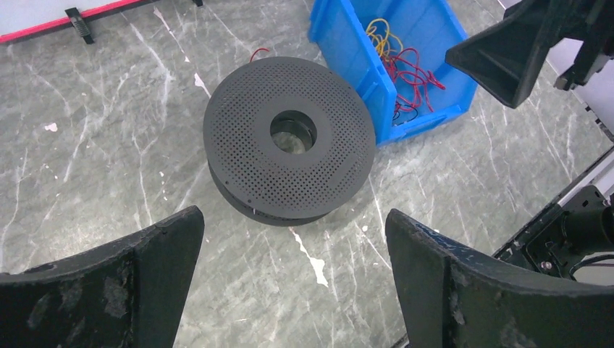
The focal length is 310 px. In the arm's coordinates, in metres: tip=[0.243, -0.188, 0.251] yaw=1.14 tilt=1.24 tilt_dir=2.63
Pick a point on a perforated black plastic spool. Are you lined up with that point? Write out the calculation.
Perforated black plastic spool: pixel (288, 186)
Where the gripper would land, going straight down: (254, 256)
Gap right in the picture ~ 0.028 m
Gap up in the picture ~ 0.069 m
Picture right, in the arm's axes = (cos(yaw), sin(yaw)) = (cos(1.14), sin(1.14)) = (0.418, 0.909)
Picture up, in the arm's axes = (-sin(yaw), cos(yaw)) = (-0.909, 0.418)
Move = gap right * picture right + gap up * picture up = 0.028 * (0.418, 0.909) + 0.069 * (-0.909, 0.418) = (-0.051, 0.054) m
Goal = tip + move = (0.243, -0.188) + (-0.051, 0.054) = (0.192, -0.134) m
Length of the move = sqrt((-0.051)**2 + 0.054**2) = 0.074 m
Lined up (within 0.02 m)? 0.074 >= 0.02, so no
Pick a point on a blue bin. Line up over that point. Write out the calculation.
Blue bin: pixel (423, 21)
Where the gripper would land, going straight down: (254, 256)
Gap right in the picture ~ 0.213 m
Gap up in the picture ~ 0.328 m
Picture right, in the arm's axes = (cos(yaw), sin(yaw)) = (cos(1.14), sin(1.14)) = (0.418, 0.909)
Picture up, in the arm's axes = (-sin(yaw), cos(yaw)) = (-0.909, 0.418)
Move = gap right * picture right + gap up * picture up = 0.213 * (0.418, 0.909) + 0.328 * (-0.909, 0.418) = (-0.209, 0.331) m
Goal = tip + move = (0.243, -0.188) + (-0.209, 0.331) = (0.034, 0.143) m
Length of the move = sqrt((-0.209)**2 + 0.331**2) = 0.391 m
Lined up to begin with (within 0.02 m)? 0.391 >= 0.02, so no
